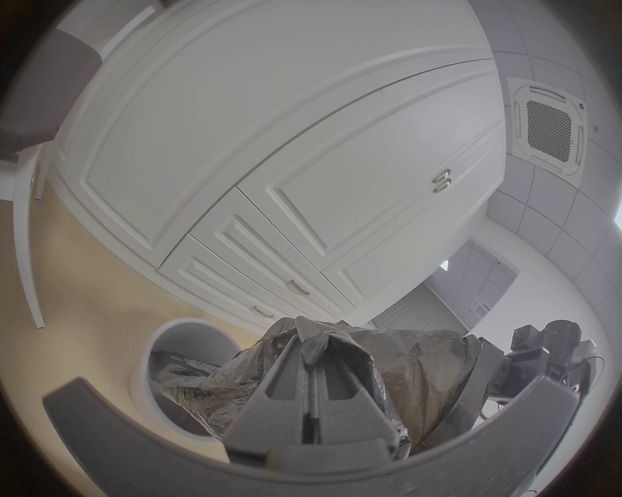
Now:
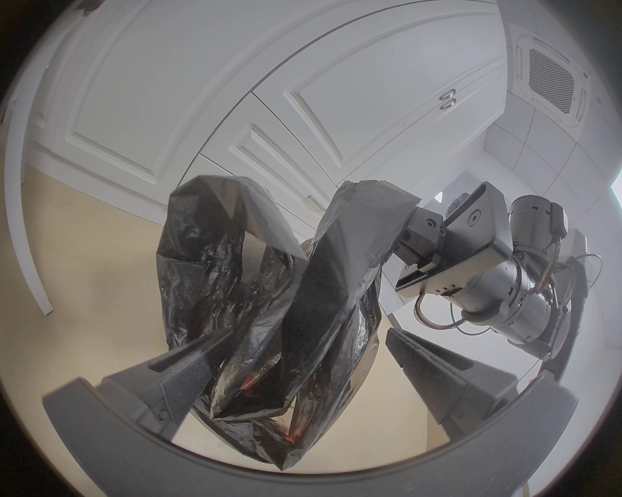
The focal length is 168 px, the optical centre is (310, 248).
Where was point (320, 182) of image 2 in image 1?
[302, 268]
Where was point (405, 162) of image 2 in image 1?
[396, 247]
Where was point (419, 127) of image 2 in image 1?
[410, 213]
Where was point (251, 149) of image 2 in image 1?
[235, 236]
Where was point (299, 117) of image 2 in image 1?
[281, 211]
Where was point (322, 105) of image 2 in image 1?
[305, 200]
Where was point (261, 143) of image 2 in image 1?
[244, 232]
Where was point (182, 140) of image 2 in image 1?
[174, 219]
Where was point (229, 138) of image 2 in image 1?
[215, 225]
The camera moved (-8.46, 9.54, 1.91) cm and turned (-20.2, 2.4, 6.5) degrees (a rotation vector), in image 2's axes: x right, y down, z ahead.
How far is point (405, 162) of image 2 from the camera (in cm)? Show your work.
Match in image 1: (396, 247)
Lens distortion: too large to triangulate
Depth by eye ≈ 61.0 cm
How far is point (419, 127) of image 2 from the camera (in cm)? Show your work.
Match in image 1: (410, 213)
Lens distortion: too large to triangulate
Depth by eye ≈ 48.4 cm
